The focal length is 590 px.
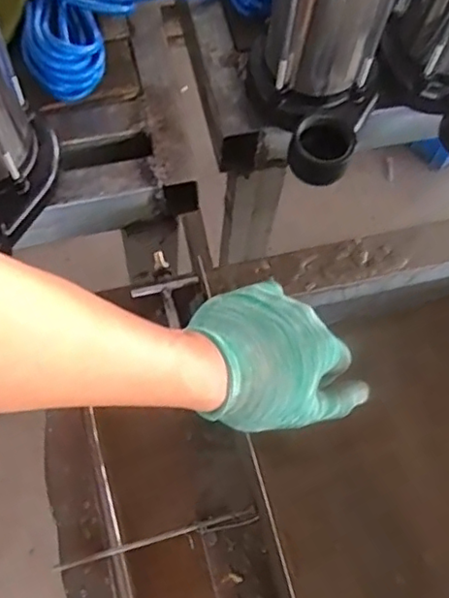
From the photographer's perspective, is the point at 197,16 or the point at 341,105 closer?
the point at 341,105

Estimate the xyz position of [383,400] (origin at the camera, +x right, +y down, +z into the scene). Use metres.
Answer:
(0.165, 0.110, 0.616)

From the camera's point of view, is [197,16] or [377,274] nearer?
[377,274]

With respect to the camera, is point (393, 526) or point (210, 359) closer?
point (210, 359)

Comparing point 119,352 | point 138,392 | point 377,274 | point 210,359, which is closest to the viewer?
point 119,352

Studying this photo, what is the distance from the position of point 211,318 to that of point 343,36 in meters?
0.278

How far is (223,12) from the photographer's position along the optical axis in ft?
2.108

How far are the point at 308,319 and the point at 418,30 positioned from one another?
0.326 m

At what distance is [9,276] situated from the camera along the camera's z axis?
0.266m

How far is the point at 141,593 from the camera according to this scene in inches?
21.63

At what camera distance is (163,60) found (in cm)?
60.8

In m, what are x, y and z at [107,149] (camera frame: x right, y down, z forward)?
(-0.111, -0.136, 0.579)

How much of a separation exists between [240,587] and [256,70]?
18.02 inches

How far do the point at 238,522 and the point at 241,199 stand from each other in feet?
1.255

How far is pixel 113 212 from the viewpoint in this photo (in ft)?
1.881

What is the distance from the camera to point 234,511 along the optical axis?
0.428 metres

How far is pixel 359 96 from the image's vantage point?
1.871 feet

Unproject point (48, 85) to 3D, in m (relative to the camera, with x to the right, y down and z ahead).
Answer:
(-0.162, -0.189, 0.568)

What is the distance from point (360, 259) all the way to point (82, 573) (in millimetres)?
349

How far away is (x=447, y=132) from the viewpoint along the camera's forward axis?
591 millimetres

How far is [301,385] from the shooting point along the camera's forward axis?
0.403 metres

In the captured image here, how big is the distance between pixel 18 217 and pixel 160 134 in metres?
0.158

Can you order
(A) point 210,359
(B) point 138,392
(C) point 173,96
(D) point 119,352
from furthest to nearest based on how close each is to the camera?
(C) point 173,96 → (A) point 210,359 → (B) point 138,392 → (D) point 119,352
